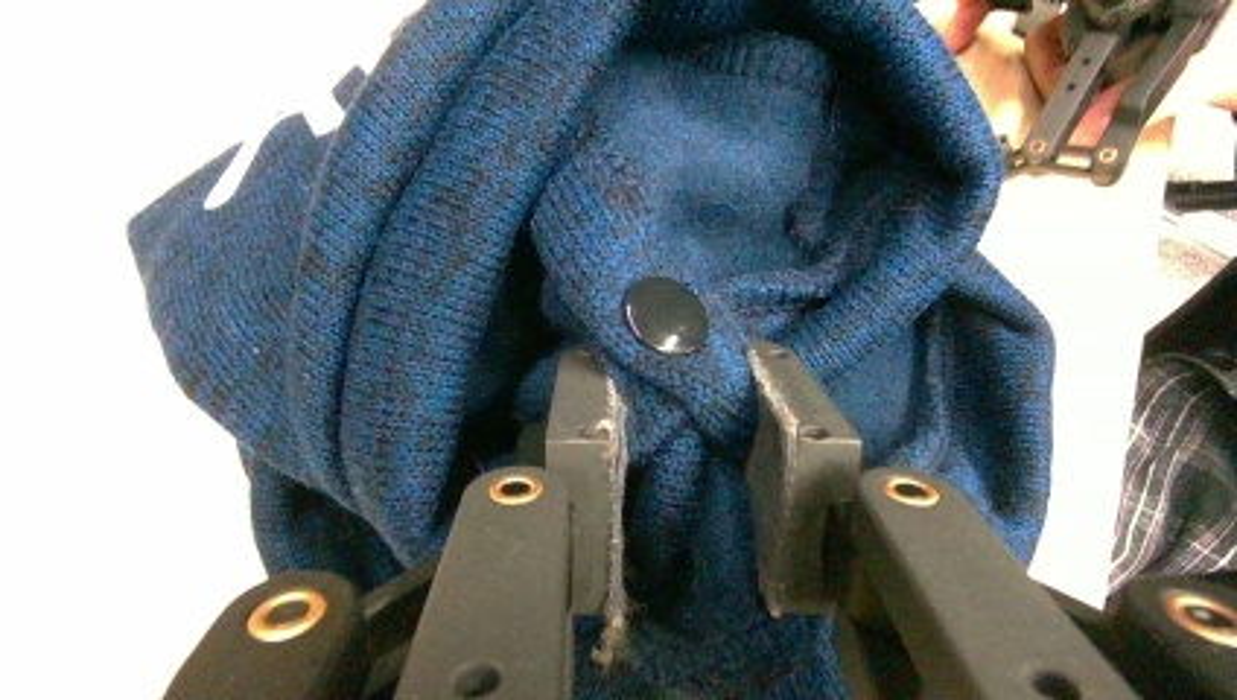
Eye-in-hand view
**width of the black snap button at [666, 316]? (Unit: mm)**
approx. 12 mm

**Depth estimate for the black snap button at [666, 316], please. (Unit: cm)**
approx. 8.9 cm

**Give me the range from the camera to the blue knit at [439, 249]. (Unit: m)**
approx. 0.082 m

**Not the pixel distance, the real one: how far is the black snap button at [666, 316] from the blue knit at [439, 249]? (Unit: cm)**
approx. 3.2 cm

